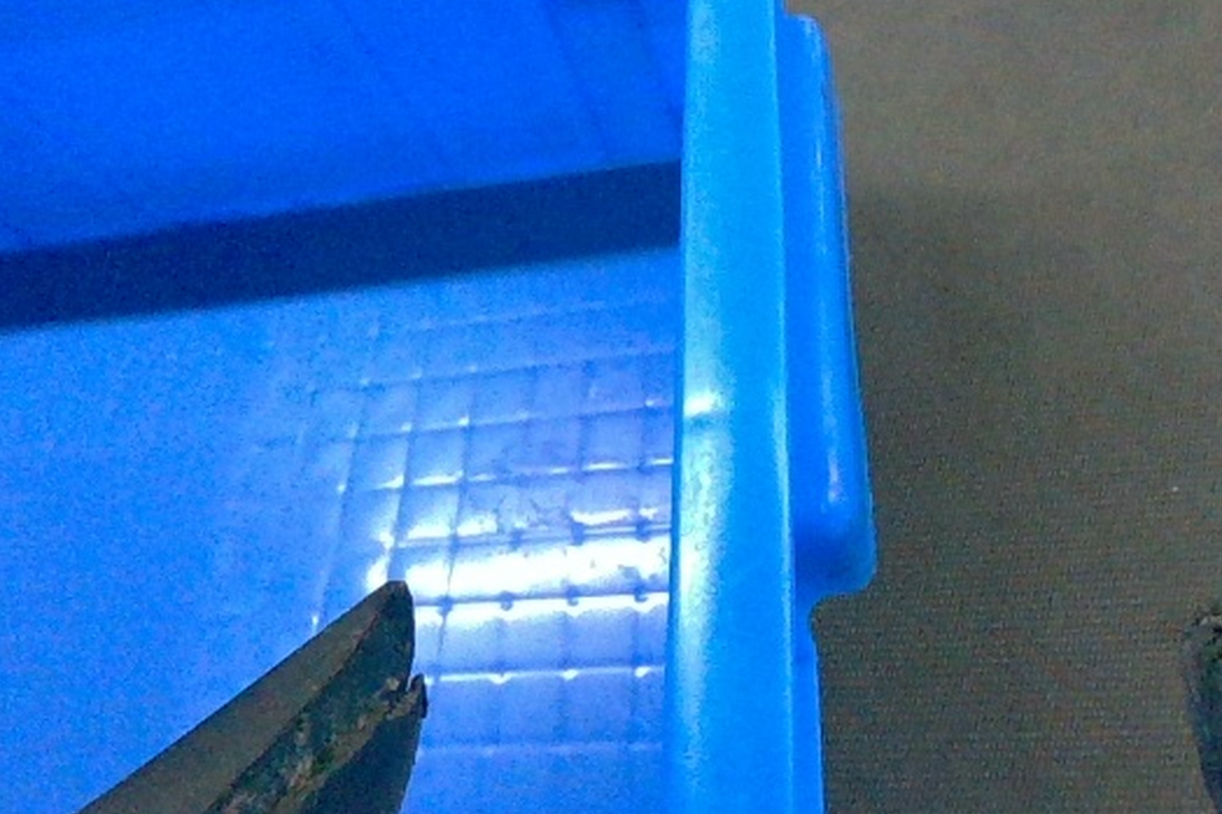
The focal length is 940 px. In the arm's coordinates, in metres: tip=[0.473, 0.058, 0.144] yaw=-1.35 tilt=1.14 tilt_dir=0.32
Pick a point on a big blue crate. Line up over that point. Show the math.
Big blue crate: at (402, 197)
Going straight down, the gripper lands at: (807, 626)
Error right in the image ≈ -0.167 m
Error up in the image ≈ 0.229 m
Image right, in the arm's axes = (cos(yaw), sin(yaw)) = (cos(-1.35), sin(-1.35)) = (0.219, -0.976)
Image up, in the arm's axes = (-sin(yaw), cos(yaw)) = (0.976, 0.219)
Move = error right · image right + error up · image up = -0.167 · (0.219, -0.976) + 0.229 · (0.976, 0.219) = (0.187, 0.213) m
Target = tip + move = (0.473, 0.058) + (0.187, 0.213) = (0.660, 0.271) m
Distance to move = √(0.187² + 0.213²) = 0.283 m
Lined up before the move (within 0.02 m)? 0.283 ≥ 0.02, so no
